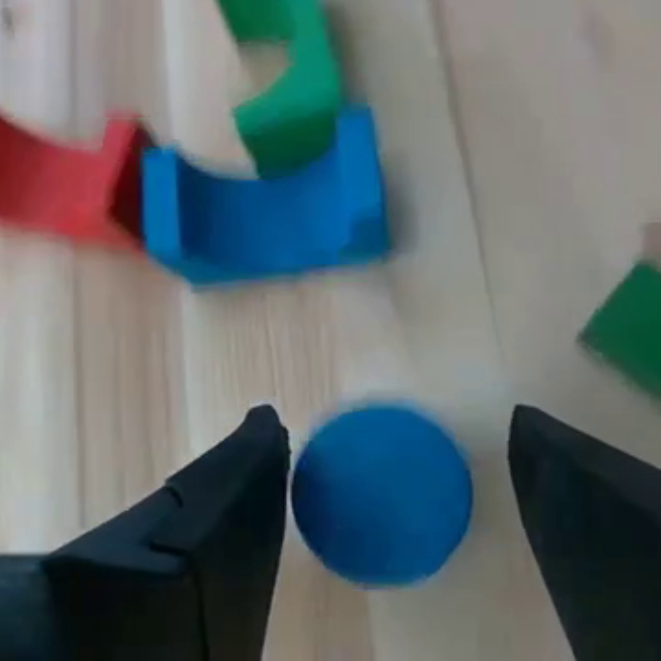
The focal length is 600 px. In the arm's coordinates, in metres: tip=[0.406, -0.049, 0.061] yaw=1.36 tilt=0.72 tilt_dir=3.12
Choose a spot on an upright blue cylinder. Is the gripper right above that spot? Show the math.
Upright blue cylinder: at (380, 494)
Where the gripper would land: (398, 440)
Error right in the image ≈ -0.003 m
Error up in the image ≈ -0.011 m
Image right, in the arm's axes = (cos(yaw), sin(yaw)) = (cos(1.36), sin(1.36)) = (0.209, 0.978)
Image up, in the arm's axes = (-sin(yaw), cos(yaw)) = (-0.978, 0.209)
Move = error right × image right + error up × image up = -0.003 × (0.209, 0.978) + (-0.011) × (-0.978, 0.209) = (0.010, -0.005) m
New position = tip + move = (0.406, -0.049) + (0.010, -0.005) = (0.416, -0.054) m
Distance to move = √(0.010² + (-0.005)²) = 0.011 m
Lined up (within 0.02 m)? 0.011 < 0.02, so yes
